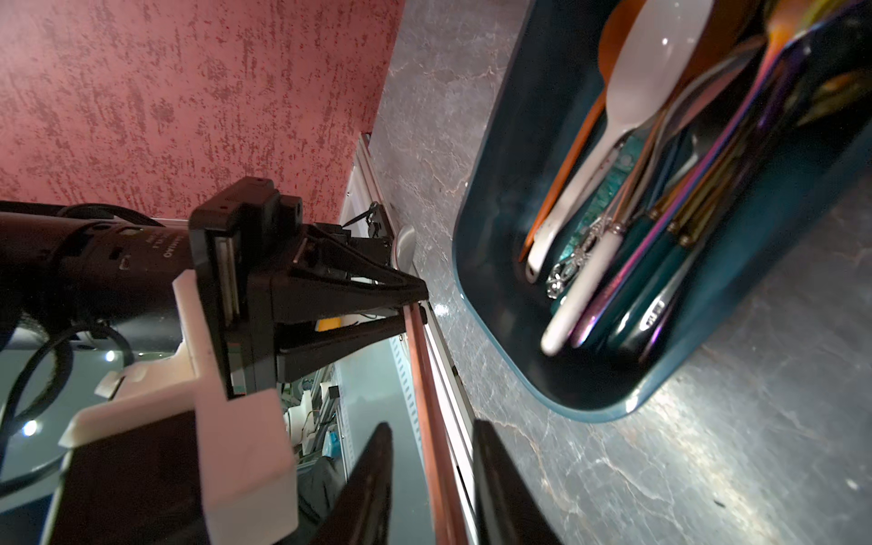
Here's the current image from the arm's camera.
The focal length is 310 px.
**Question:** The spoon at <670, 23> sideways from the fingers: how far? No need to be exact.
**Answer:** Right: 12 cm

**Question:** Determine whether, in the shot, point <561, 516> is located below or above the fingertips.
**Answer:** Below

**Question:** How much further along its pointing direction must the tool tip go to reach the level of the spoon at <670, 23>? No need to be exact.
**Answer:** Around 12 cm

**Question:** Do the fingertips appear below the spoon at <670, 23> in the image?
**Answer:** Yes

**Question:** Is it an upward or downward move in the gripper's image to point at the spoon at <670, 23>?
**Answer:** Up

